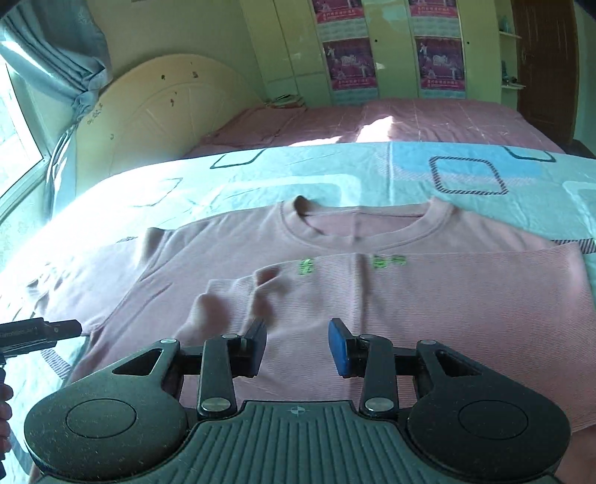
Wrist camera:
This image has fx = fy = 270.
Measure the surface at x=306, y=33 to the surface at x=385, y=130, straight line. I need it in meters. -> 1.512m
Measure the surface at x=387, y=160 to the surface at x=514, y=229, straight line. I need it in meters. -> 0.222m
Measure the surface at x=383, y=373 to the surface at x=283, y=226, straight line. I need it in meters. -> 0.266m
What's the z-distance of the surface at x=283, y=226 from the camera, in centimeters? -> 32.4cm
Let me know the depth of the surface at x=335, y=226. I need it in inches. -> 11.9in
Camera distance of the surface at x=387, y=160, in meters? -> 0.396m
